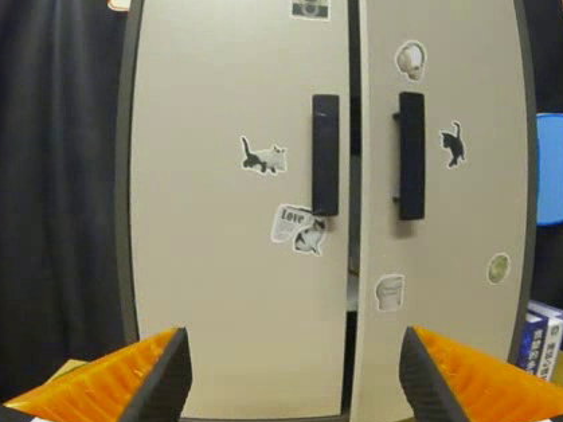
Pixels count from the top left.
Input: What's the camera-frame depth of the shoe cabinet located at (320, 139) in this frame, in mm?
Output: approx. 434 millimetres
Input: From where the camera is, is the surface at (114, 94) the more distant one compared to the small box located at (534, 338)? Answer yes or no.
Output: yes
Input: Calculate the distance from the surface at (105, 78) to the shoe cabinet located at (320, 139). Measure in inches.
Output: approx. 28.6 inches
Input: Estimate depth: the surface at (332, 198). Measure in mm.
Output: approx. 442 millimetres
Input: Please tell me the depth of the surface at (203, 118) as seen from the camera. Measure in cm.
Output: approx. 43.6 centimetres
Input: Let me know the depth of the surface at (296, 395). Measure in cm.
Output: approx. 48.5 centimetres
